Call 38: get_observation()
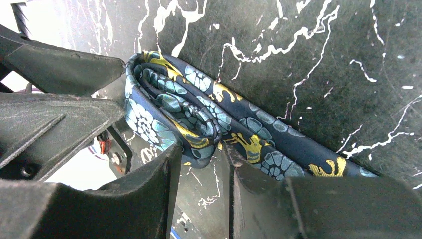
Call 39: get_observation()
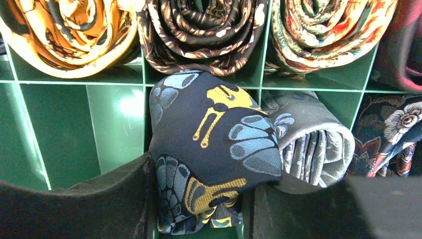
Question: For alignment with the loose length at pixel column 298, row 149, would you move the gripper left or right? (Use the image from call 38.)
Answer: The loose length at pixel column 298, row 149 lies to the gripper's right.

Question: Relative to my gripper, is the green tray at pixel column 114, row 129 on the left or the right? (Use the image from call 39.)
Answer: Relative to the end effector, the green tray at pixel column 114, row 129 falls on the left.

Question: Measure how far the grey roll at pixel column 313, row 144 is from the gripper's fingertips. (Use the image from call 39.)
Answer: The grey roll at pixel column 313, row 144 is located 7.4 centimetres from the end effector's fingertips.

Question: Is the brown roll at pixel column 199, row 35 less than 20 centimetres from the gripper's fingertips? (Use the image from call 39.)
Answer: yes

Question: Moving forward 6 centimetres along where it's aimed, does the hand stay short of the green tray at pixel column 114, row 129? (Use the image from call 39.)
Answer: no

